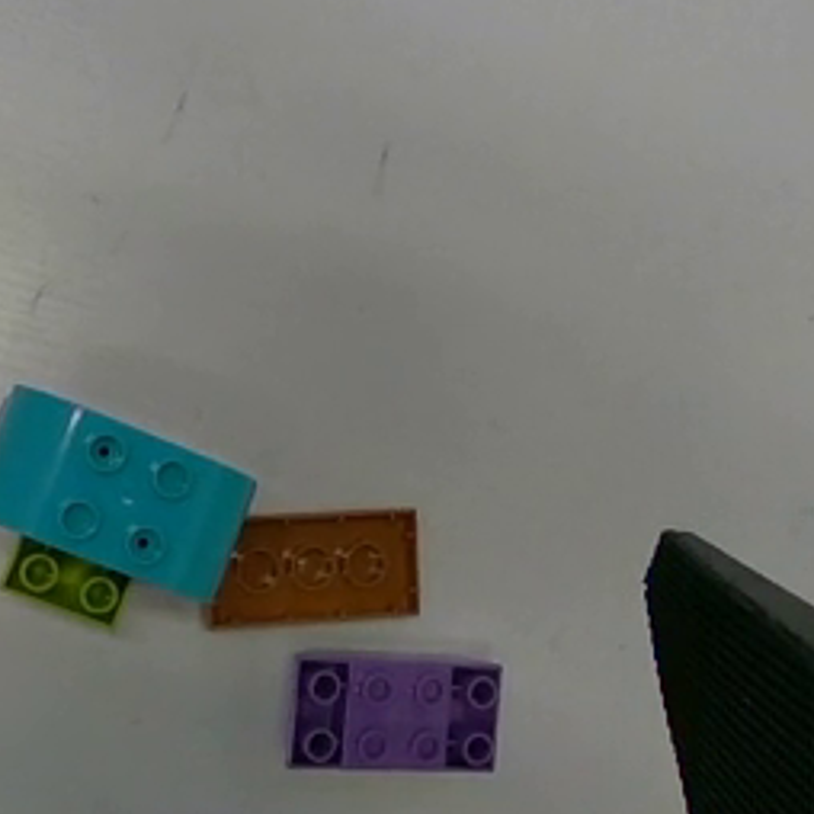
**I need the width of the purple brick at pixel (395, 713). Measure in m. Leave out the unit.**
0.03

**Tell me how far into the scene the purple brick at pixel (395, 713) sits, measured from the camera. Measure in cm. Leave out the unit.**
36

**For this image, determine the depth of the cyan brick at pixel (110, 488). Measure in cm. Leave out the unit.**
28

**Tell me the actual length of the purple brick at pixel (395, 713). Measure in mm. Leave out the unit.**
61

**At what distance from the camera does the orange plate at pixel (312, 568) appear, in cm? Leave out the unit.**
37

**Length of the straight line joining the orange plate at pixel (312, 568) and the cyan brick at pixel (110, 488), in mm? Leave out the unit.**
100

